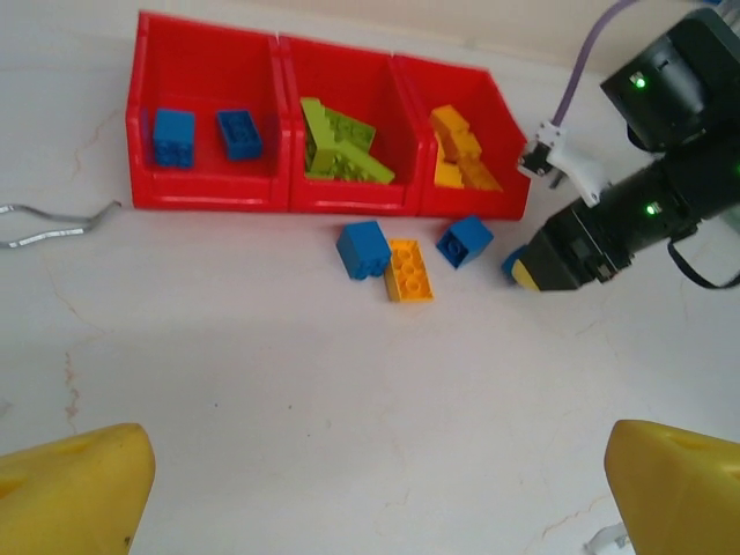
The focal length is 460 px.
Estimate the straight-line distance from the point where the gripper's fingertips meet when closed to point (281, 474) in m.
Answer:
0.23

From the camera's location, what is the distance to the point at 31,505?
6.4 cm

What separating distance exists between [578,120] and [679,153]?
412 millimetres

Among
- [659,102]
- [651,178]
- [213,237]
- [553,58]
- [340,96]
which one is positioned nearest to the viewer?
[659,102]

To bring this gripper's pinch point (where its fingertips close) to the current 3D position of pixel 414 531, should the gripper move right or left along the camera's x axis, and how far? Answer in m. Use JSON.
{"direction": "right", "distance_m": 0.028}

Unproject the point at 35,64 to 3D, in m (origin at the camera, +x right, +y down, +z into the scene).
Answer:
(-0.318, -0.202, 0.427)

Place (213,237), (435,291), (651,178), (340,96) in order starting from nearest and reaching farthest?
1. (651,178)
2. (213,237)
3. (435,291)
4. (340,96)

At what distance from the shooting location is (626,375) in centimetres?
43.1

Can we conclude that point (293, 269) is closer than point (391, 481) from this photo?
No

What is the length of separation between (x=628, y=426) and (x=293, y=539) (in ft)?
0.83

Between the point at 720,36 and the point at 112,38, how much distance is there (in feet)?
1.77

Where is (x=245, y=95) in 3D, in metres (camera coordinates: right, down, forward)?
(-0.127, -0.184, 0.459)

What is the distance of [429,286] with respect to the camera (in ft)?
1.29

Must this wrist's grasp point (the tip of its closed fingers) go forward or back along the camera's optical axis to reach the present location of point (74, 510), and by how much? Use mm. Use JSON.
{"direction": "back", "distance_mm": 21}

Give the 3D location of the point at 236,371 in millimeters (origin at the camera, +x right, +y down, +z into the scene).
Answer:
(-96, 68, 326)

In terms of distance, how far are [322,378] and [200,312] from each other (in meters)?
0.10

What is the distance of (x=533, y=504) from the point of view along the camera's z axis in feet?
1.10

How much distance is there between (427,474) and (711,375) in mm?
344

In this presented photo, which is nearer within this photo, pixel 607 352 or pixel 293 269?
pixel 293 269

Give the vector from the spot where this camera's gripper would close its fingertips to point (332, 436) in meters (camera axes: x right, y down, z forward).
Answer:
(-0.029, 0.078, 0.227)

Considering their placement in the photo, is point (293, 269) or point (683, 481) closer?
point (683, 481)

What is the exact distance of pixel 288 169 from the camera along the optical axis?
1.216 ft

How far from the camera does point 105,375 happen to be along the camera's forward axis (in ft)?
0.98

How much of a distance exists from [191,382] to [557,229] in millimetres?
304

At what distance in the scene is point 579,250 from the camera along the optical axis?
0.35m

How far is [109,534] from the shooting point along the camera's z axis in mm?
81

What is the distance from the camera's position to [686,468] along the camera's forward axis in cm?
7.2
